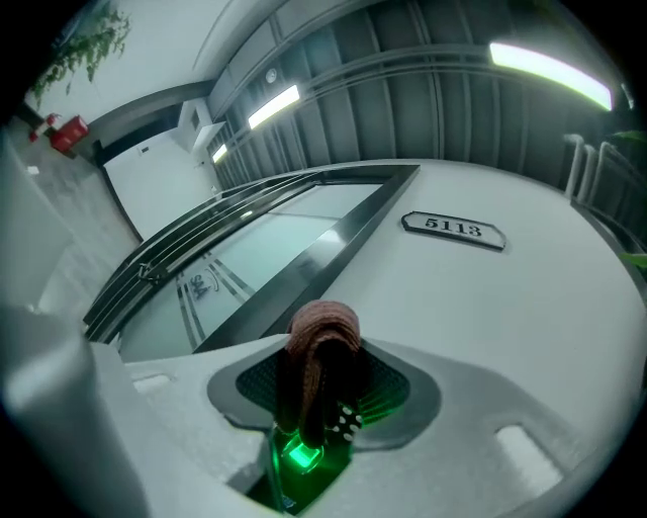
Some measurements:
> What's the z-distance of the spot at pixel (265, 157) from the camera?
2.70 m.
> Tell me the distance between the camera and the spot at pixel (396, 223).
0.39 m.
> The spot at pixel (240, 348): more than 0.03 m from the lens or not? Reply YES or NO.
YES.
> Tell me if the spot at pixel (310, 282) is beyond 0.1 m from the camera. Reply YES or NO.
YES.
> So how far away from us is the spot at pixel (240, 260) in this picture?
0.53 m.
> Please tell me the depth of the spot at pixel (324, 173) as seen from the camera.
1.29 m.
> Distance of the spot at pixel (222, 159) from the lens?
3.57 m.
